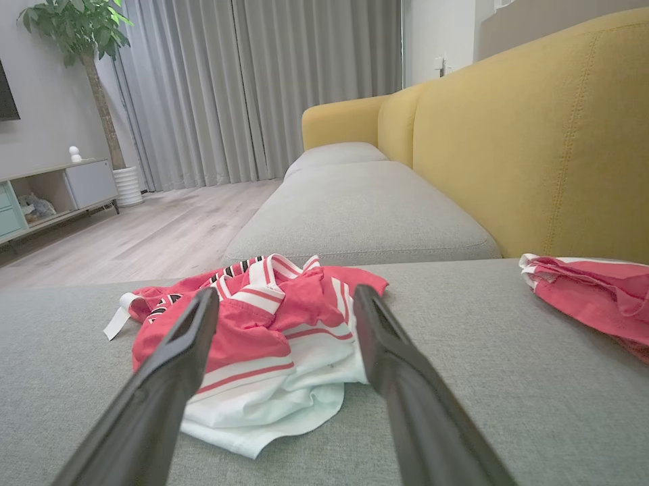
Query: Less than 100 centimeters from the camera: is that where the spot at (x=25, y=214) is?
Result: Nope.
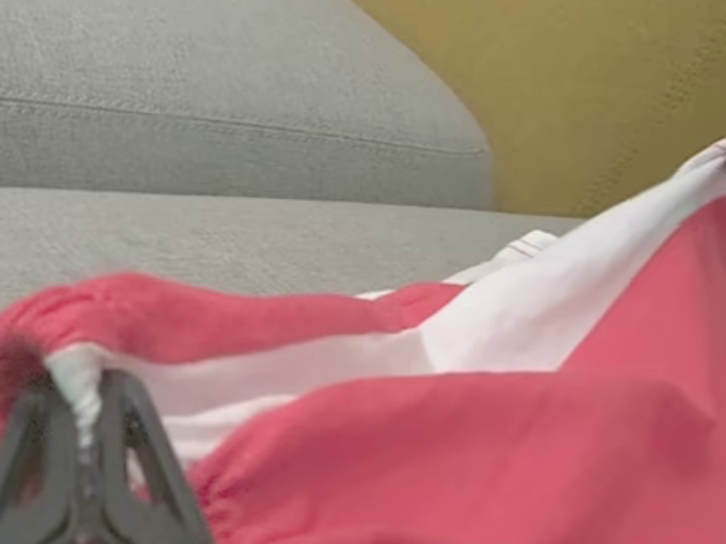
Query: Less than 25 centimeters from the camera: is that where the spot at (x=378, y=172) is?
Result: Nope.
